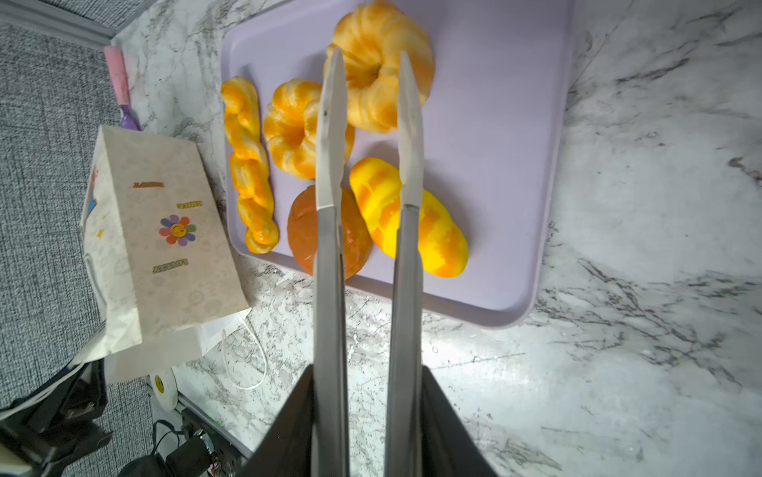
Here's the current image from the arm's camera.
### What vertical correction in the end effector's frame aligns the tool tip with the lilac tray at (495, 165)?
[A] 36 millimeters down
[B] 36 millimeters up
B

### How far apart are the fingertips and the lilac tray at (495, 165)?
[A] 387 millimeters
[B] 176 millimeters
B

